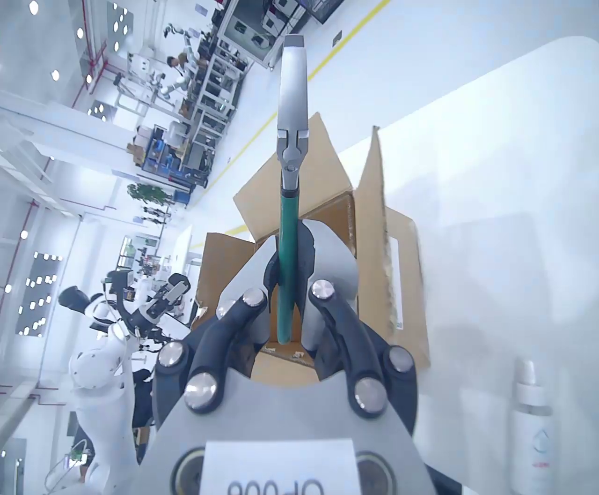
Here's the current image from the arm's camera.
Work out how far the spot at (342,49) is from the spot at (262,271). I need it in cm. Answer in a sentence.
The actual distance between the spot at (342,49) and the spot at (262,271) is close to 270.3 centimeters.
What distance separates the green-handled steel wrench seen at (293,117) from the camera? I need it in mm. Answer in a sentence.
The camera is separated from the green-handled steel wrench seen at (293,117) by 88 millimeters.
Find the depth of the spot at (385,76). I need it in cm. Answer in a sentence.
From the lens, the spot at (385,76) is about 153.3 centimeters away.
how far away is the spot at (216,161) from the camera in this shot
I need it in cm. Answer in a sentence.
The spot at (216,161) is at a depth of 488.8 centimeters.
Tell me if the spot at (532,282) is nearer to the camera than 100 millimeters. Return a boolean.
false
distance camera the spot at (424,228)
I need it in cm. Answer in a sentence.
From the lens, the spot at (424,228) is about 37.5 centimeters away.
